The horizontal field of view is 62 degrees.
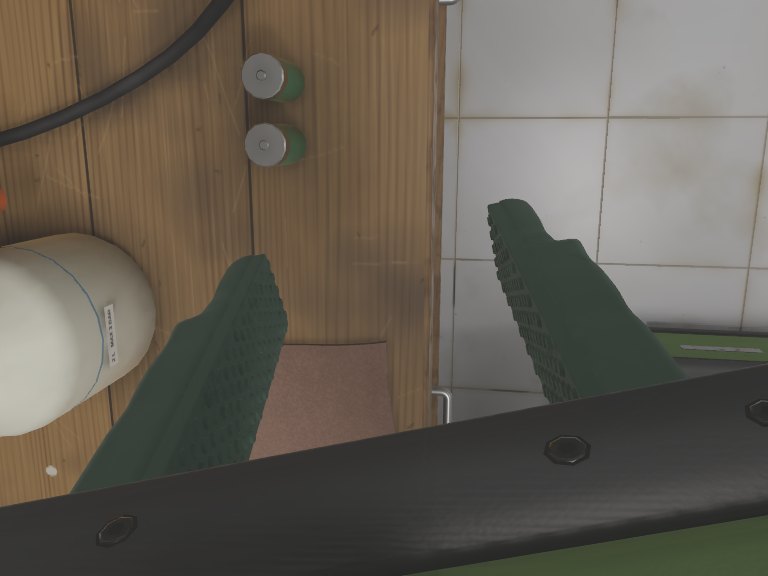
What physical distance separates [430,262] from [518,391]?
38.55 inches

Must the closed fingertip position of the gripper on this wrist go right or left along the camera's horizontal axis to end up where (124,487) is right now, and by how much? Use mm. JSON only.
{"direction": "left", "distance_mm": 32}

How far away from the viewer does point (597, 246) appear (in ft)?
4.44

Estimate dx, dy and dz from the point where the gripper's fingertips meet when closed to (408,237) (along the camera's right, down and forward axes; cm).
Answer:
(2.1, -3.6, 35.4)

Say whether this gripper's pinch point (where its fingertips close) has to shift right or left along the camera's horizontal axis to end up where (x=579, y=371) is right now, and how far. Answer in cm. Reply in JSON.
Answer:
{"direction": "right", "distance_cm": 3.0}

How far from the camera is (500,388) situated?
57.30 inches

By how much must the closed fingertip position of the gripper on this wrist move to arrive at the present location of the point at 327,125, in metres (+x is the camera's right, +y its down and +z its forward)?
(-0.047, -0.128, 0.344)

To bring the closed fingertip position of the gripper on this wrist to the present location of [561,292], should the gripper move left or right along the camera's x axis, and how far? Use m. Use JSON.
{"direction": "right", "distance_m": 0.033}

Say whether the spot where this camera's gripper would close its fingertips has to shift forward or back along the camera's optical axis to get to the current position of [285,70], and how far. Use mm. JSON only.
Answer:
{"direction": "forward", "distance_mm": 289}

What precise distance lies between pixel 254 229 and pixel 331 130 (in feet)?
0.36

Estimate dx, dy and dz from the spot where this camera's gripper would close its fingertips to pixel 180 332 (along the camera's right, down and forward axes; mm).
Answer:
(-46, 16, -41)

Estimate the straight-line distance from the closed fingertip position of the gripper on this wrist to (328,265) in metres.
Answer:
0.37

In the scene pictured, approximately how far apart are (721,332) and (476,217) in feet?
1.77

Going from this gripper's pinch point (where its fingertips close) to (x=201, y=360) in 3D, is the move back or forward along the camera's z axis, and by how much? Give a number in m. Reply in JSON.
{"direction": "back", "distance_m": 0.055}

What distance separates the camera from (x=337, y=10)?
1.669 ft

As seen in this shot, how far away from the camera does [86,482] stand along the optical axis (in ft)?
0.33

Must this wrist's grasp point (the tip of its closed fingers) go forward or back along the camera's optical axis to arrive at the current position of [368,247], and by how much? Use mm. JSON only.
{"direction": "forward", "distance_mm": 362}

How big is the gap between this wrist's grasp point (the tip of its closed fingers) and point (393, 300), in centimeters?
36.9

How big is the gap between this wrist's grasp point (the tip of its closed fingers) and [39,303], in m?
0.37

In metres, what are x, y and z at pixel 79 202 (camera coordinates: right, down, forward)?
(-0.277, -0.078, 0.581)
